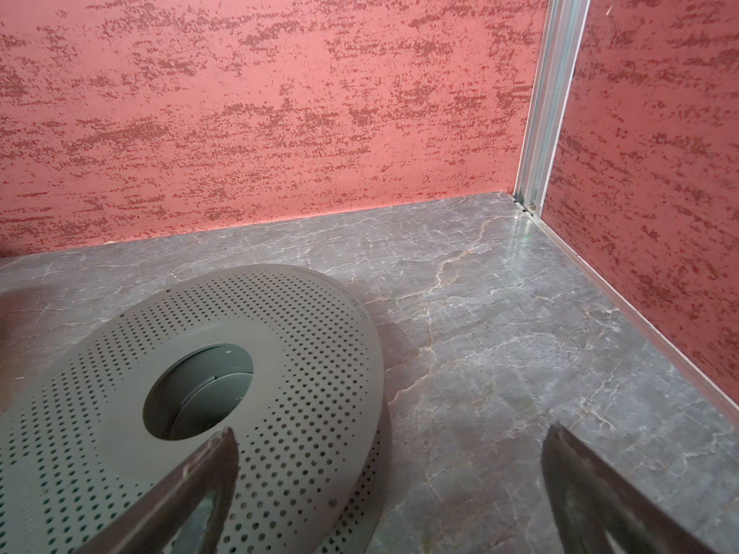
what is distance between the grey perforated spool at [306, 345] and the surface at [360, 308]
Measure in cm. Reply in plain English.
That's roughly 4.1 cm.
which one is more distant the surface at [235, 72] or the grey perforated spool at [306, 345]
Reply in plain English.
The surface at [235, 72] is further away.
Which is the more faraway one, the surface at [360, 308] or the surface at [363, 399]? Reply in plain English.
The surface at [360, 308] is the more distant one.
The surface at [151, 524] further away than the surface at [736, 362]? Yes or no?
No.
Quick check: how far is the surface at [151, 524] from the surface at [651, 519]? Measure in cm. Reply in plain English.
I'd say 9.9 cm.
